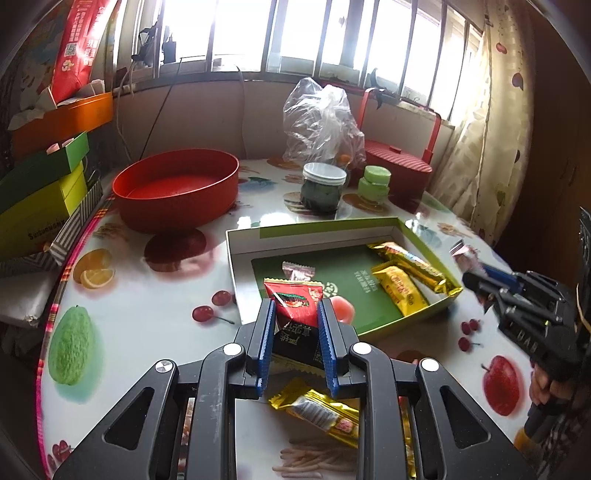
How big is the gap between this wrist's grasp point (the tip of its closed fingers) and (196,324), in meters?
0.11

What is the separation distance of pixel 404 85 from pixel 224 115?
0.56 meters

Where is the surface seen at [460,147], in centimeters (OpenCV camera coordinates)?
(61.7, -37.5, 61.0)

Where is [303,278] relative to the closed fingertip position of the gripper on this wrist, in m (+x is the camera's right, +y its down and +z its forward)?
(0.009, -0.006, 0.091)

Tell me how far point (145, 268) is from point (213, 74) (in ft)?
1.61

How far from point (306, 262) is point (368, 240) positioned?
0.11 metres

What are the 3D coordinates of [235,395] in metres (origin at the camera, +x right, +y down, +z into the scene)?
(-0.020, 0.051, 0.065)

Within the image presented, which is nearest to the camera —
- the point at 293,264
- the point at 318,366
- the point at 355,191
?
the point at 318,366

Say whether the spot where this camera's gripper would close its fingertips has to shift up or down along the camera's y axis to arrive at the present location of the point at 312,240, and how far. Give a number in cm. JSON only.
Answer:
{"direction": "up", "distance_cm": 4.4}

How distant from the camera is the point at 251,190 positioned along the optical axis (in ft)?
1.29

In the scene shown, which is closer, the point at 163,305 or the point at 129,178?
the point at 163,305

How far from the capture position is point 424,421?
0.146 feet

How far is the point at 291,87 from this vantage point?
47.9cm

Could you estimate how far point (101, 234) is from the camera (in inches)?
9.86

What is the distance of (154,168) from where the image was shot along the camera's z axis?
14.37 inches

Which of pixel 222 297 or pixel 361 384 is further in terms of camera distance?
pixel 222 297

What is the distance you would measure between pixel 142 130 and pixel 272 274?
20.79 inches

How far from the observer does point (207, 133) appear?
498 mm

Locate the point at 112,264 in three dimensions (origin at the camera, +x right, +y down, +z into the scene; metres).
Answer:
(-0.224, 0.020, 0.216)

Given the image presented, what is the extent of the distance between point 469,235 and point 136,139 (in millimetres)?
835

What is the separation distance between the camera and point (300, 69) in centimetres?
46.9

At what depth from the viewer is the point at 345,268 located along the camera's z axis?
26.6cm

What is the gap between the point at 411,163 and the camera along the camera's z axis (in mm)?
457

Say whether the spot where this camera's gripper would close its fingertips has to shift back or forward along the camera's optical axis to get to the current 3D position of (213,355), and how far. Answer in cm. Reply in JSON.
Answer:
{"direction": "back", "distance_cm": 5.8}

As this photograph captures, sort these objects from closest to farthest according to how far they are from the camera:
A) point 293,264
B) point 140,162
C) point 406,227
point 293,264, point 406,227, point 140,162

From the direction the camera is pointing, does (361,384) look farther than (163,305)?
No

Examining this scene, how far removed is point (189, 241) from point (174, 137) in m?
0.39
